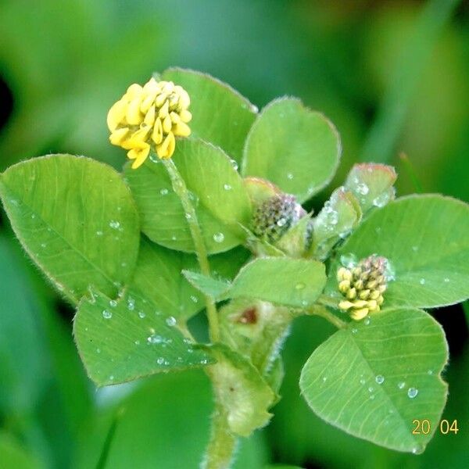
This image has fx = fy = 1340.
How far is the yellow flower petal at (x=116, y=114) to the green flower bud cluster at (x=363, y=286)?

approx. 2.1 cm

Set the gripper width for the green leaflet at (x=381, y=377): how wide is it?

approx. 1.0 cm

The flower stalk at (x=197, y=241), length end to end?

approx. 1.4 cm

